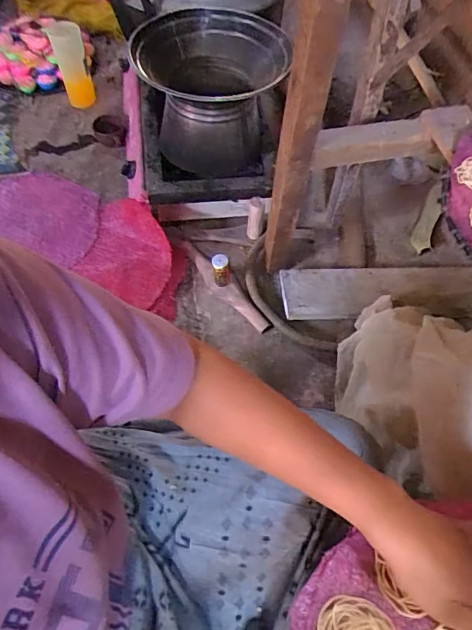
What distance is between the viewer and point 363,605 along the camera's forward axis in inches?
15.33

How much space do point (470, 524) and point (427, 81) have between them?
1.08m

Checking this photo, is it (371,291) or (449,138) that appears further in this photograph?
(371,291)

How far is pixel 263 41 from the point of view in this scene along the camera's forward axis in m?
0.98

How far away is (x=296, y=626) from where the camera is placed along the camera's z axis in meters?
0.38

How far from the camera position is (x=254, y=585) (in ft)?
1.63

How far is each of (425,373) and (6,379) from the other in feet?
1.67

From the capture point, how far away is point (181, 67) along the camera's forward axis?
3.456 ft

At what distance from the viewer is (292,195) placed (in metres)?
0.85

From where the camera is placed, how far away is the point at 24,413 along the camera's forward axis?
0.830 feet

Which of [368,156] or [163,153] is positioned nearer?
[368,156]

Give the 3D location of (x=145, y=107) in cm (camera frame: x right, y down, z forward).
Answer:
(-22.5, -51.5, 113.5)

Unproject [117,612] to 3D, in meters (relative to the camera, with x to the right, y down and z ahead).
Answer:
(-0.097, 0.242, 0.372)

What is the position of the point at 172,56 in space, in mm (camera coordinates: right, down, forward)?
(-143, -585, 1035)

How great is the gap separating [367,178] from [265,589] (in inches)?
43.58

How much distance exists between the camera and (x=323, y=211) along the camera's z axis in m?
1.18

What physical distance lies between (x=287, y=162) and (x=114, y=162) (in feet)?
2.02

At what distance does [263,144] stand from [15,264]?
1.07m

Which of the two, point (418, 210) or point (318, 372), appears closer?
point (318, 372)

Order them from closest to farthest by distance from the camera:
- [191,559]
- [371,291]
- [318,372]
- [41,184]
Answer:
[191,559]
[318,372]
[371,291]
[41,184]

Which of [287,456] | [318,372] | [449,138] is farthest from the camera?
[318,372]

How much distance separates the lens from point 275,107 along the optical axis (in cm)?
133.9

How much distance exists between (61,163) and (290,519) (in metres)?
1.11
